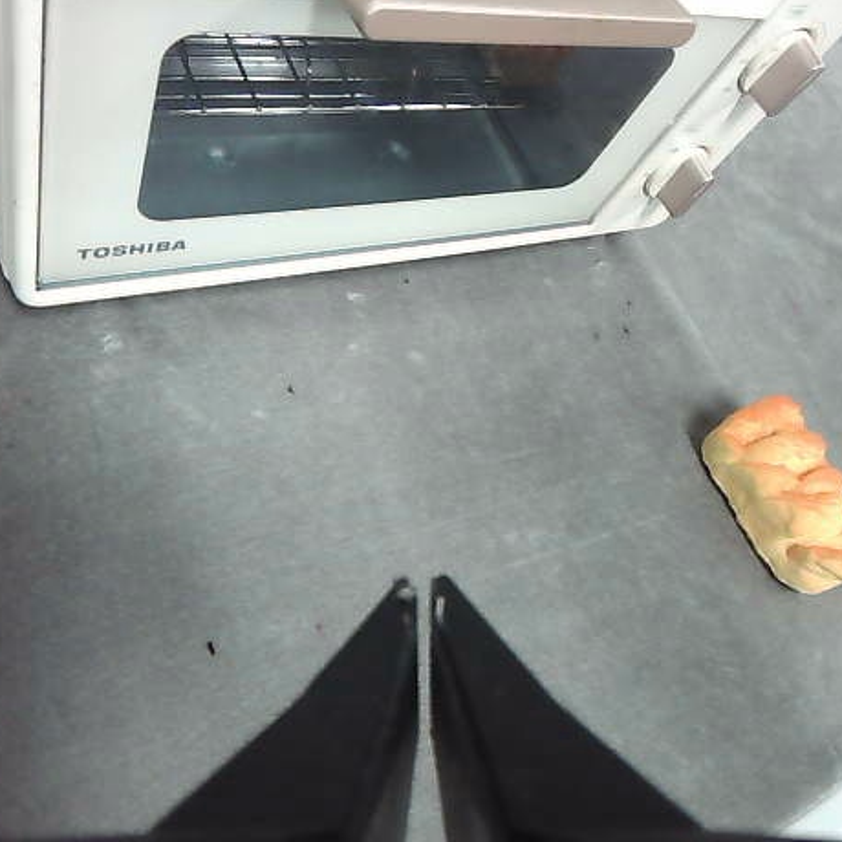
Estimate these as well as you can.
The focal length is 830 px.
- If the hand keeps moving straight where it points, how far until the fingertips are level with the handle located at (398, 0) (centimetres)? Round it. Don't use digits.
- fourteen centimetres
- State the distance between the gripper fingertips and the bread. (Unit: centimetres) Round it. Don't use digits.
- thirty-six centimetres
- Find the gripper displacement, left-right and up-down in the camera view, that aligns it with the handle. (Unit: centimetres) Round it. Don't use digits.
- left by one centimetre, up by ten centimetres
